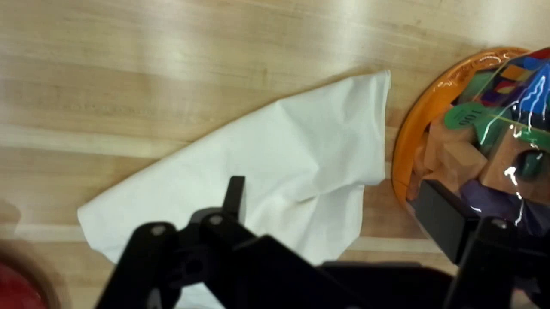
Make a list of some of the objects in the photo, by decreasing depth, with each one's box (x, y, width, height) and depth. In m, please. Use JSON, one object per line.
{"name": "orange bowl", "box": [391, 48, 138, 158], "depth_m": 0.410}
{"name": "white cloth", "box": [78, 71, 312, 237], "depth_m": 0.397}

